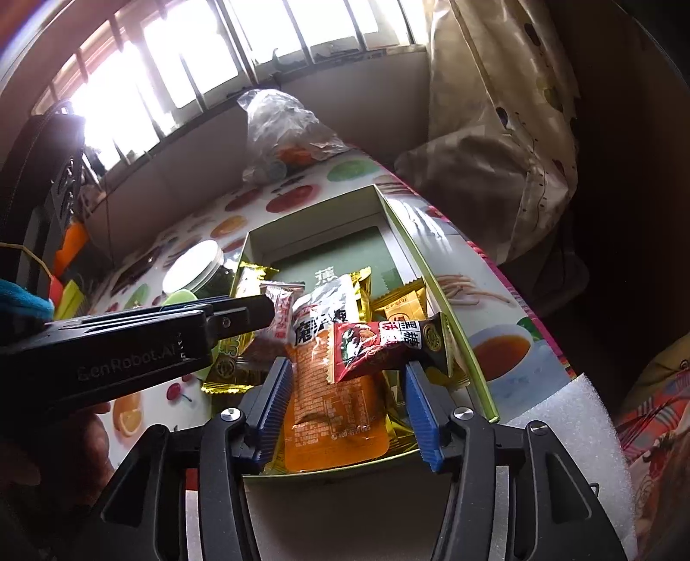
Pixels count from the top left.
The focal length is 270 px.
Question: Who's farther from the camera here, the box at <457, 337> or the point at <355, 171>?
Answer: point at <355, 171>

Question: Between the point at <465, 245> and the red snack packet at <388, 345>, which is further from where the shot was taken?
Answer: point at <465, 245>

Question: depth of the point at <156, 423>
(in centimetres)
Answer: 17.7

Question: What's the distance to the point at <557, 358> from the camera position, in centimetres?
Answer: 12.1

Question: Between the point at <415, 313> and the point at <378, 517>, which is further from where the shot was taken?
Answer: point at <415, 313>

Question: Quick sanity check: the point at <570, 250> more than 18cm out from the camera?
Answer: yep

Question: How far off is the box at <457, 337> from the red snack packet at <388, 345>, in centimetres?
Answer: 3.9

